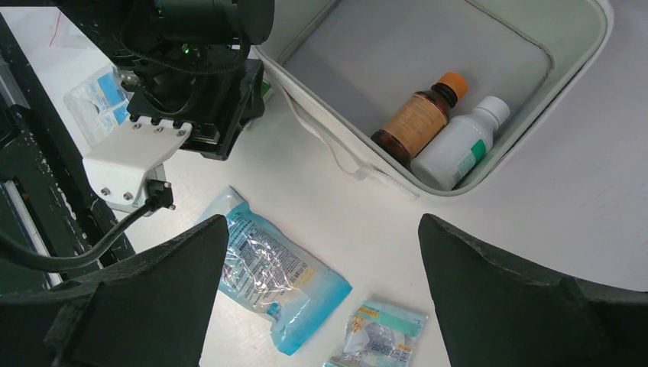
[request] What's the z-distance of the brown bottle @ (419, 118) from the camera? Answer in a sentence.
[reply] It's 12 inches away.
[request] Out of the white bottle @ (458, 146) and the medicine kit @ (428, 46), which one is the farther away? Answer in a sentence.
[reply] My answer is the medicine kit.
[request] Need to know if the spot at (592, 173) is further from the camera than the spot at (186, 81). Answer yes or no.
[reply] yes
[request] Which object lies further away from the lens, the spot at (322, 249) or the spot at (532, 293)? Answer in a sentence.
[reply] The spot at (322, 249) is farther.
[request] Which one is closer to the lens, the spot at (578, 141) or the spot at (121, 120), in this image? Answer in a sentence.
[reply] The closer one is the spot at (578, 141).
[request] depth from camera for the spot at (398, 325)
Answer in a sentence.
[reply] Its depth is about 12 inches.
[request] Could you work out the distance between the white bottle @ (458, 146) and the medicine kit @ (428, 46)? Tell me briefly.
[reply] 5 inches
